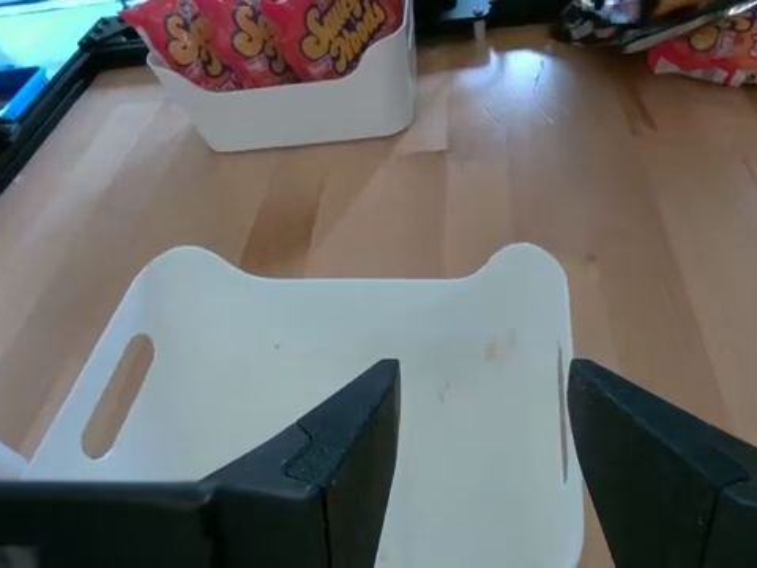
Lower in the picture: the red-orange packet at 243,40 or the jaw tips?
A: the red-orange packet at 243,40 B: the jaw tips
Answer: B
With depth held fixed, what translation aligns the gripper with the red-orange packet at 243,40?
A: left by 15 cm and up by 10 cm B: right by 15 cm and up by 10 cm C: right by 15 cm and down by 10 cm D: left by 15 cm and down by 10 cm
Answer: A
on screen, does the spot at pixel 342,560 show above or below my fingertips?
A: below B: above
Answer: A
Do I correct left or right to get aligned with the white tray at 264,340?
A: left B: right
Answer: A
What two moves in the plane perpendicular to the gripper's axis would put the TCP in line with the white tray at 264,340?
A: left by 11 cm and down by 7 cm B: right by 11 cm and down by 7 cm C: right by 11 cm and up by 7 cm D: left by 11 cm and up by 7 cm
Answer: A
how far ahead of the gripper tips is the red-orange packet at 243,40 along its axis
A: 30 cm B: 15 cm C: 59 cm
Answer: A
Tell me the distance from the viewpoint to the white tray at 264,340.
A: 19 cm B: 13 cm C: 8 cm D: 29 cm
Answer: D
